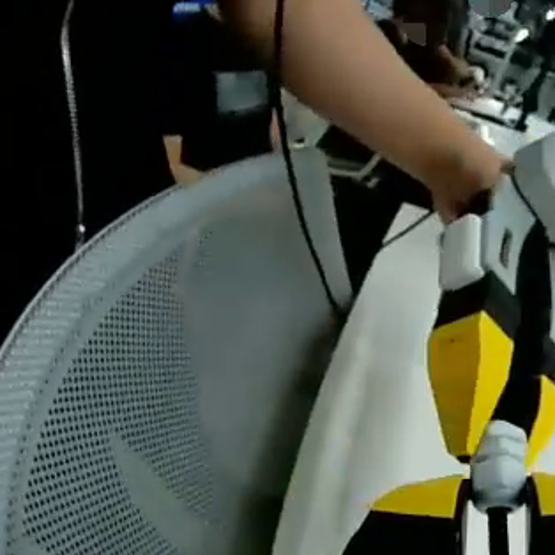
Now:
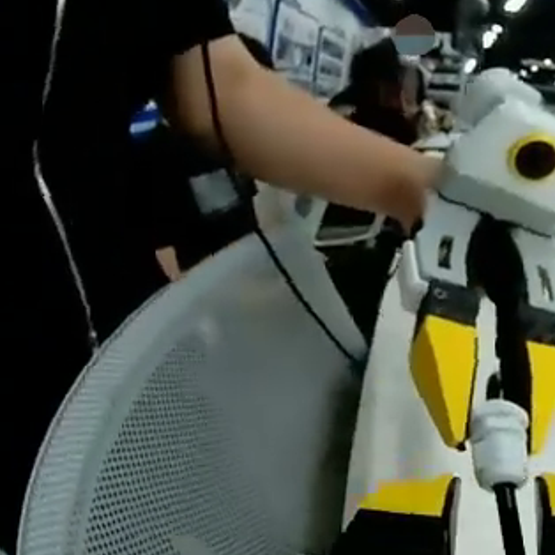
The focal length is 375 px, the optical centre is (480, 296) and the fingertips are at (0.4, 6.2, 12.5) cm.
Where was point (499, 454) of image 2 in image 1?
[501, 477]
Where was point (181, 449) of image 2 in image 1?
[144, 369]
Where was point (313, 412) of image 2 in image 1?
[284, 353]
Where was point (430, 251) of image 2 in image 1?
[494, 240]
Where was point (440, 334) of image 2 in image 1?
[487, 337]
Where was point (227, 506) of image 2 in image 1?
[178, 434]
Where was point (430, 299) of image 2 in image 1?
[486, 292]
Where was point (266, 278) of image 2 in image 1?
[277, 205]
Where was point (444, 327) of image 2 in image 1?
[491, 330]
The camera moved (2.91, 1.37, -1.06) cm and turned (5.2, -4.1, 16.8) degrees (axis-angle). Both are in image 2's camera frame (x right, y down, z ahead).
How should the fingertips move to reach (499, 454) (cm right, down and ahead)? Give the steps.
Match in image 1: (501, 477)
Lens distortion: too large to triangulate
Depth by eye ≈ 11.1 cm
Right of the camera ≈ 0.6 cm
Down from the camera ≈ 5.0 cm
From the fingertips = (right, down, depth) − fingertips = (0.6, 5.0, 11.1) − (0.4, 6.2, 12.5) = (0.2, -1.2, -1.4) cm
Is that point where the fingertips would close? maybe
